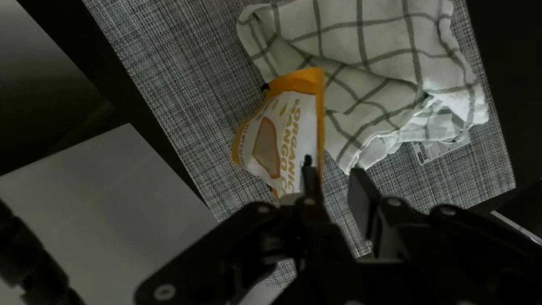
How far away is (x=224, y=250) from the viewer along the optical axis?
0.316ft

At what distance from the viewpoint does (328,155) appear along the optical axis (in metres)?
0.348

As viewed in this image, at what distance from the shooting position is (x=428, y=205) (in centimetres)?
36.8

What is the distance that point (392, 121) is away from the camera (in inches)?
10.05

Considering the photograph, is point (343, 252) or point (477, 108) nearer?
point (343, 252)

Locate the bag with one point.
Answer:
[272, 140]

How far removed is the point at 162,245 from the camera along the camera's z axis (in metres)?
0.449

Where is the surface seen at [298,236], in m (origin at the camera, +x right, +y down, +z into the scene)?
(0.010, 0.031, 0.116)

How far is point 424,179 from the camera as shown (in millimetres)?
360

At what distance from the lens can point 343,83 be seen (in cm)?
28.5

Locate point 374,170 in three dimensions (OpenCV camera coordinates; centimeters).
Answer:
(11.6, 2.0, 35.5)

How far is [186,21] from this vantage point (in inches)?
12.31

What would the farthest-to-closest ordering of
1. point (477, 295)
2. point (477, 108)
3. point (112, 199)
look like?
point (112, 199)
point (477, 108)
point (477, 295)

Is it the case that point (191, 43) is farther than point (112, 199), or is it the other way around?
point (112, 199)

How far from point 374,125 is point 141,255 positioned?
340 mm

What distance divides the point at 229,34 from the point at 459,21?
23.3cm

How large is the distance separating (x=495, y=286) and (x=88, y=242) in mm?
414

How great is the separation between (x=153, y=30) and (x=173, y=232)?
0.299m
